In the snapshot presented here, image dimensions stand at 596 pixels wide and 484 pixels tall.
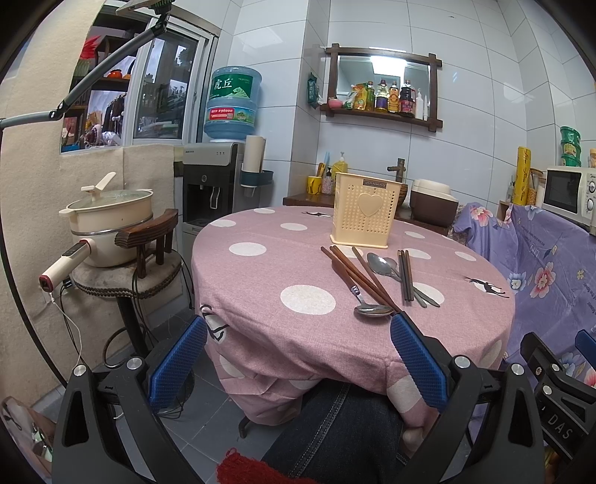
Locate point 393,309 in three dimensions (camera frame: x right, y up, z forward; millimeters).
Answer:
(122, -77, 266)

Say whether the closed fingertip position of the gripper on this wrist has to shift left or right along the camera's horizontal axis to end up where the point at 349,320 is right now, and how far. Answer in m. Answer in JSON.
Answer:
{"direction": "right", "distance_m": 0.060}

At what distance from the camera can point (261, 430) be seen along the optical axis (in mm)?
667

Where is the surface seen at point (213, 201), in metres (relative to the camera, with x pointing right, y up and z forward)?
(-0.406, 0.229, 1.030)

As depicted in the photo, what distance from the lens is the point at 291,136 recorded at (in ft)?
3.497

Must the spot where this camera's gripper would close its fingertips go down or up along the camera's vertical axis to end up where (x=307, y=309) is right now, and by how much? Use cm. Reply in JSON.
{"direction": "down", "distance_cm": 3.6}

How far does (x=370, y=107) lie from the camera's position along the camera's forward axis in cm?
114.9

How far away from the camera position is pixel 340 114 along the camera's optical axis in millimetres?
1298

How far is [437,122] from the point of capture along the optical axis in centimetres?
103.7

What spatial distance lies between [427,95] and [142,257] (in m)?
1.663

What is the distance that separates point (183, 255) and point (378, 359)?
1.227 m

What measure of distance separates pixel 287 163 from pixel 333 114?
0.555 m

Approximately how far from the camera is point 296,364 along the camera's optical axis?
0.731 ft

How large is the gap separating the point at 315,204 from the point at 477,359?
950 mm

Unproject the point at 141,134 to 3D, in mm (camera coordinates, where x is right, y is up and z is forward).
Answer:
(-750, 552, 801)

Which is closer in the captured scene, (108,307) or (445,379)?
(445,379)

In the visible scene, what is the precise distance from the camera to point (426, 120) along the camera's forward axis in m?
1.046

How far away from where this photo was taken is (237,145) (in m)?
0.909

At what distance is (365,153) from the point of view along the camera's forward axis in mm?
1324

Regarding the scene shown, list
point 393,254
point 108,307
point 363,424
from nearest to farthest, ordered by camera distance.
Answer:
1. point 363,424
2. point 393,254
3. point 108,307

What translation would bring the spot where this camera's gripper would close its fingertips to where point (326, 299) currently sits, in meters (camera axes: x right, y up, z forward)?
(0.038, -0.030, 0.161)

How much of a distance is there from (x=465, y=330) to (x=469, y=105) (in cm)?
153.3

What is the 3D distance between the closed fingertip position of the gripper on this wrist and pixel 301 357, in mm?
114

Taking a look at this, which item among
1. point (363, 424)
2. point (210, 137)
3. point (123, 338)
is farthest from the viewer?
point (210, 137)

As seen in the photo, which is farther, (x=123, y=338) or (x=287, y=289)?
(x=123, y=338)

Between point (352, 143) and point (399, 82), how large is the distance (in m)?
0.547
